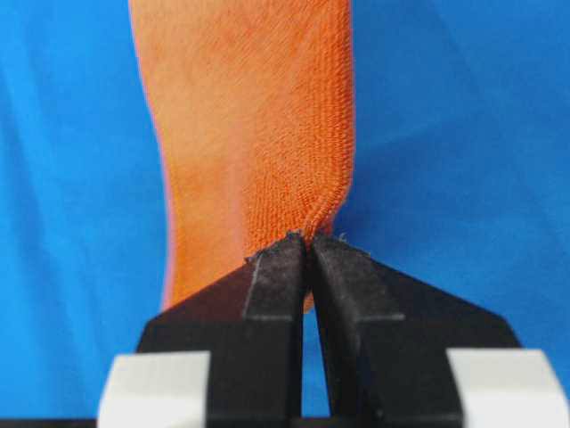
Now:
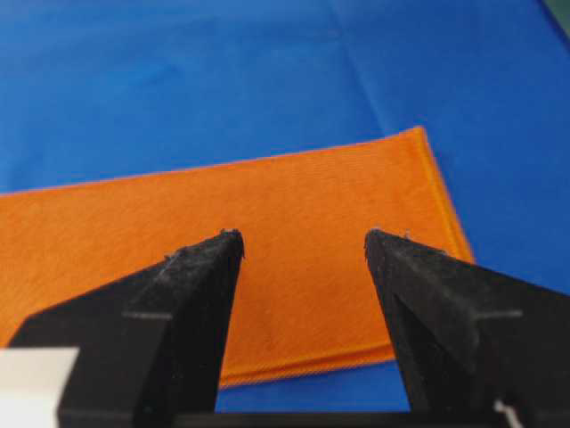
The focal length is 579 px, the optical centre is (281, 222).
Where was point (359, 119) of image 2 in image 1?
out of view
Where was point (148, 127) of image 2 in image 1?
out of view
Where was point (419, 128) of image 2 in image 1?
out of view
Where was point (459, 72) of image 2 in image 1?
out of view
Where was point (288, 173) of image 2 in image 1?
out of view
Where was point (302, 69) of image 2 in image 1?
out of view
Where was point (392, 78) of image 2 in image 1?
out of view
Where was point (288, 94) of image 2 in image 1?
out of view
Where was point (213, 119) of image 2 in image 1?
out of view
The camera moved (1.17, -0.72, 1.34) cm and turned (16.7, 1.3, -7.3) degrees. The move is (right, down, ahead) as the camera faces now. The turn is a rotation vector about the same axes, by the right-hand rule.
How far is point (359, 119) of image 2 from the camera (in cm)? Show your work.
Match in image 1: out of view, so can't triangulate
Depth by eye ≈ 42.0 cm
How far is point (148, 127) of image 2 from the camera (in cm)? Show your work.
Match in image 1: out of view, so can't triangulate
Depth by eye ≈ 41.7 cm
